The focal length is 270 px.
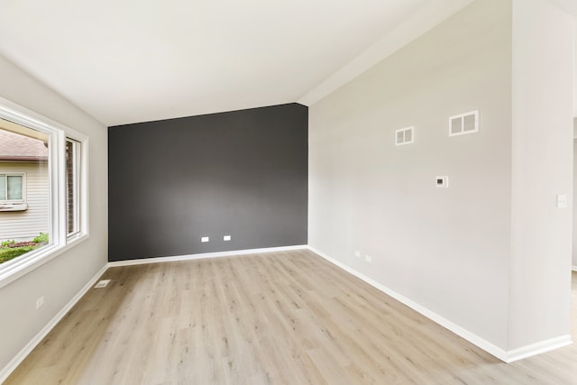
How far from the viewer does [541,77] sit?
2238 millimetres

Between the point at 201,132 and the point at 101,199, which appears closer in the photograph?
the point at 101,199

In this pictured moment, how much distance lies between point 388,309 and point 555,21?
311 centimetres

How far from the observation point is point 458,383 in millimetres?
1950

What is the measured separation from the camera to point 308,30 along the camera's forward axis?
2582 millimetres

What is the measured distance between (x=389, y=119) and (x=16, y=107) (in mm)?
3723

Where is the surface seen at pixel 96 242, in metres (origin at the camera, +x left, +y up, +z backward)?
(3.01, -0.79, -4.26)

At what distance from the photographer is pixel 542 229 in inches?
89.7

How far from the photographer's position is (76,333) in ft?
8.67

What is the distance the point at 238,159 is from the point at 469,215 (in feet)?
13.8

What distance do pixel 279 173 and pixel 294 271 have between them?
7.32ft

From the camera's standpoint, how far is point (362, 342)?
2.49m

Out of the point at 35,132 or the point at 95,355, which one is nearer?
the point at 95,355

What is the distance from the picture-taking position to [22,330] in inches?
89.3

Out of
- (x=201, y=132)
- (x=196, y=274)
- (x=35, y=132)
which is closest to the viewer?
(x=35, y=132)

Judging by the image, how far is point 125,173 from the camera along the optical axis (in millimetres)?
4926

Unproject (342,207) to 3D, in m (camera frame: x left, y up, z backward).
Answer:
(-0.93, -0.27, -4.71)

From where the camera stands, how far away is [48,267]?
271 centimetres

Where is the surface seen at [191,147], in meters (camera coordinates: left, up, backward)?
(1.89, 0.88, -5.30)

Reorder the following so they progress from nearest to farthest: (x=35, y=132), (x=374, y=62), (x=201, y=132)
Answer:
(x=35, y=132) → (x=374, y=62) → (x=201, y=132)

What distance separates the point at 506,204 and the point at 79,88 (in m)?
4.14

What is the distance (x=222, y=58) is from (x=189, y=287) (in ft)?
9.89

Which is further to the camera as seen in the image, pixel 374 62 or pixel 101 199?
pixel 101 199
